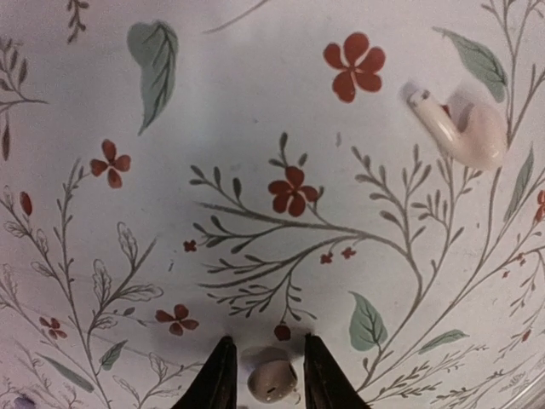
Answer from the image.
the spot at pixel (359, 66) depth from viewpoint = 0.06 m
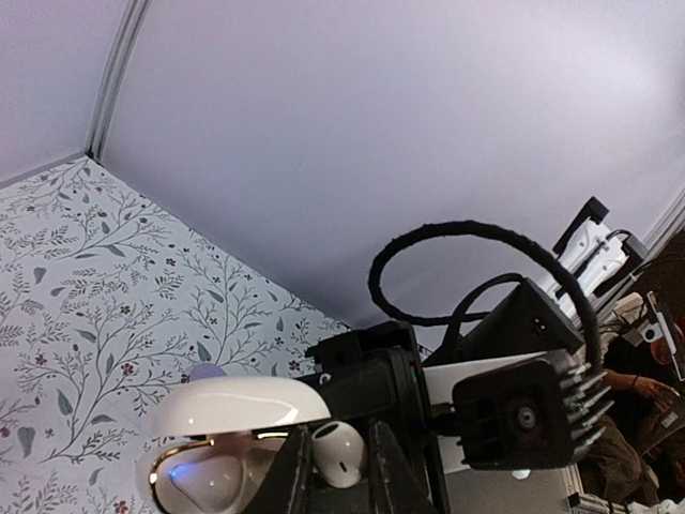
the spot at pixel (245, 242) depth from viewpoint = 0.68 m
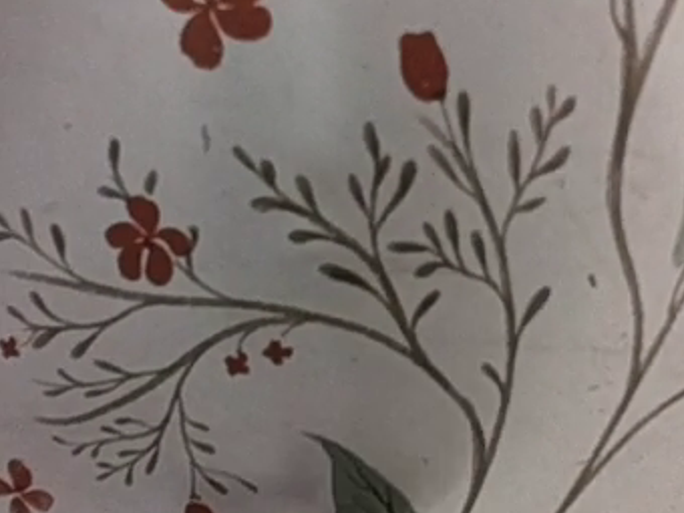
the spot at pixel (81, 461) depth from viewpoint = 0.11 m
